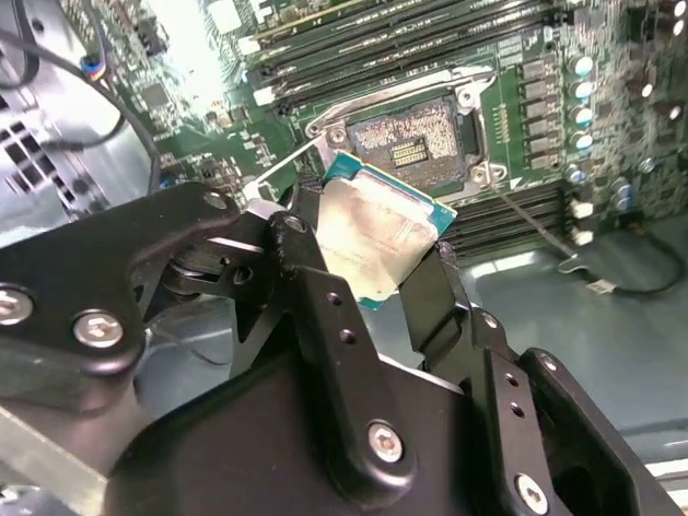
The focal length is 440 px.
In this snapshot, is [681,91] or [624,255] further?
[624,255]

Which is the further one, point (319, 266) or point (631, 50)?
point (631, 50)

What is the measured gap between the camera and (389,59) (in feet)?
0.708

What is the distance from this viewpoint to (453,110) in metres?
0.228

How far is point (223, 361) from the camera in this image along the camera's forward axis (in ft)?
0.975

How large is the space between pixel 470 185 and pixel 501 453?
0.669 feet

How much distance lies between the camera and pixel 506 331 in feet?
0.812

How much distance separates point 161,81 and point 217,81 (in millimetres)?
30

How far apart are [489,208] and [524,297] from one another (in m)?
0.058

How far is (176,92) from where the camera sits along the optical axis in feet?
0.749

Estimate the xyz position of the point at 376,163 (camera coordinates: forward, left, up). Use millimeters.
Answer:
(244, -18, 53)

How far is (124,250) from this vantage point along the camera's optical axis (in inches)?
2.94

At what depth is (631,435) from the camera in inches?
7.24

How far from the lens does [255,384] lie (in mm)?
69

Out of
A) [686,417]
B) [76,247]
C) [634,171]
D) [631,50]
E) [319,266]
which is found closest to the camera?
[76,247]

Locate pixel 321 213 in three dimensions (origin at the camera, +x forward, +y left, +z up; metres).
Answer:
(0.140, 0.007, 0.014)

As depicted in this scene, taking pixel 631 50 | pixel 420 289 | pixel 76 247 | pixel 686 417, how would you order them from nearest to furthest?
pixel 76 247 < pixel 420 289 < pixel 686 417 < pixel 631 50

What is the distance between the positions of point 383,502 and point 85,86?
0.268m

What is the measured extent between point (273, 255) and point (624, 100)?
0.224 meters

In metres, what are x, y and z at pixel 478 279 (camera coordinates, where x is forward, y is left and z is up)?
(0.286, -0.088, -0.014)

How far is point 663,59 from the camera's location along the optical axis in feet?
0.708

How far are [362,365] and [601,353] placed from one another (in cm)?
19.6

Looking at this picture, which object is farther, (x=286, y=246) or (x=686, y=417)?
(x=686, y=417)
